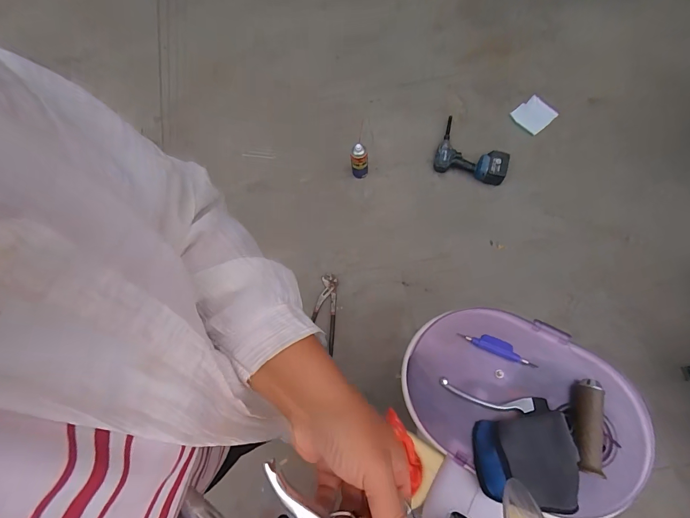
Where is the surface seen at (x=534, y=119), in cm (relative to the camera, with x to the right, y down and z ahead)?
(82.9, -60.9, 156.5)

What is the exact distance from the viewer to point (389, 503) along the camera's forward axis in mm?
234

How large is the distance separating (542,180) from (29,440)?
1.674m

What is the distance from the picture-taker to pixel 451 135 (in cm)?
152.9

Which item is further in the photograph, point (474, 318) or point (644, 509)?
point (644, 509)

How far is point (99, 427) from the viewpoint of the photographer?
6.91 inches

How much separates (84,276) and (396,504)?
228 millimetres

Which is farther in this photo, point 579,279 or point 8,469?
point 579,279

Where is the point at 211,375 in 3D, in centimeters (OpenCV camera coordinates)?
(-9.2, 8.0, 24.6)

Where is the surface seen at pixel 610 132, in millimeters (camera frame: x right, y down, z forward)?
(1225, -581, 1652)

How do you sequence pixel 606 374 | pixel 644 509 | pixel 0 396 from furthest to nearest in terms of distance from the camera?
pixel 644 509 → pixel 606 374 → pixel 0 396

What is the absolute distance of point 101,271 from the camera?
160 mm

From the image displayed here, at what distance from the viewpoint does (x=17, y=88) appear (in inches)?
6.72

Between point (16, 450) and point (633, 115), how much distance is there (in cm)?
216.8

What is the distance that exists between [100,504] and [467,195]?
1.480 metres

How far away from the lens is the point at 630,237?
1401mm

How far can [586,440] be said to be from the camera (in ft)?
1.696

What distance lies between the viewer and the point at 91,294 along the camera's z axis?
0.517 feet

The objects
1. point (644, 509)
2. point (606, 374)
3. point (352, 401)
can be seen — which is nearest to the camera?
point (352, 401)

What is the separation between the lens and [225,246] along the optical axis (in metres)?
0.294

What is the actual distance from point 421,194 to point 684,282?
101.0 centimetres

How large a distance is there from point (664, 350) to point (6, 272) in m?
1.618

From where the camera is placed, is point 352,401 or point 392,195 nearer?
point 352,401
